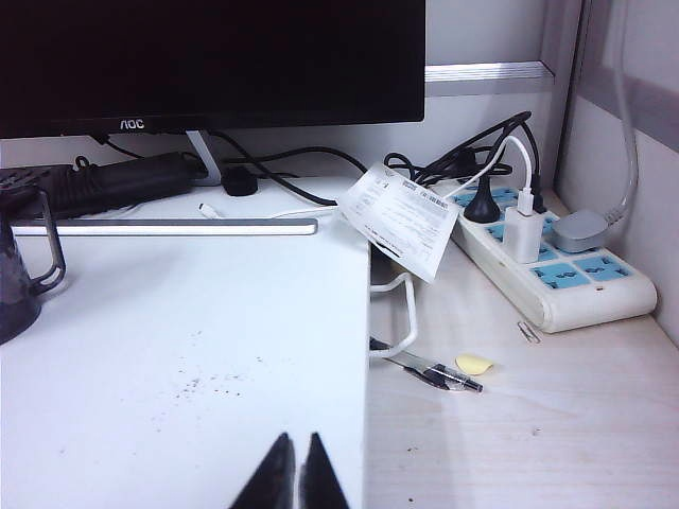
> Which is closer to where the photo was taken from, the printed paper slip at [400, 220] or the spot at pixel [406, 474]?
The spot at pixel [406, 474] sits closer.
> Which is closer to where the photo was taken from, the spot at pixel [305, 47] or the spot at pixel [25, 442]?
The spot at pixel [25, 442] sits closer.
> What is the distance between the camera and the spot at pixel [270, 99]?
The spot at pixel [270, 99] sits about 433 millimeters away.
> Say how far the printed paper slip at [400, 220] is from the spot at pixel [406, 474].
228 millimeters or so.
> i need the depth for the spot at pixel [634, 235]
That's 426 millimeters.
